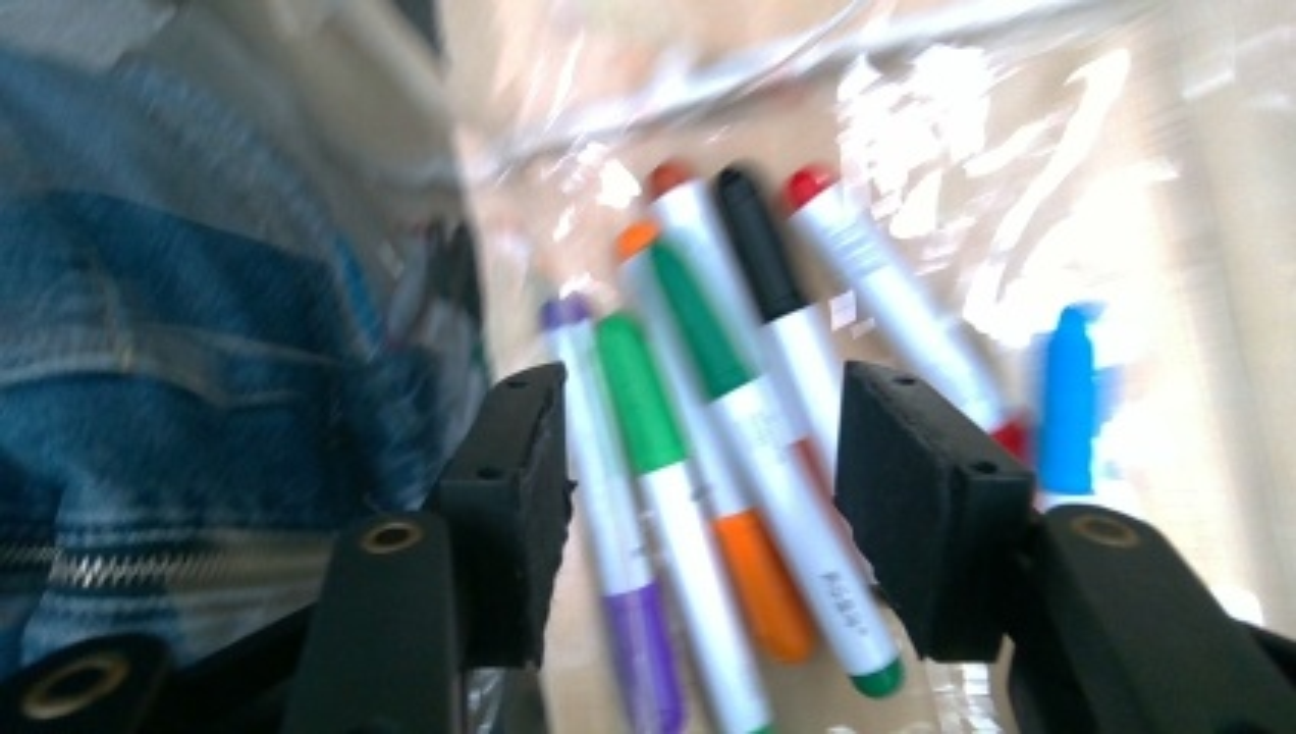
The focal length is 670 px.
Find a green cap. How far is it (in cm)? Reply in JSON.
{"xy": [646, 420], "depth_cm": 19.1}
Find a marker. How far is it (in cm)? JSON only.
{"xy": [622, 561], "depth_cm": 19.4}
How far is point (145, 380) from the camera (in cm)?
17.0
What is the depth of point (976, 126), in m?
0.197
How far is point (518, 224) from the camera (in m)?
0.209
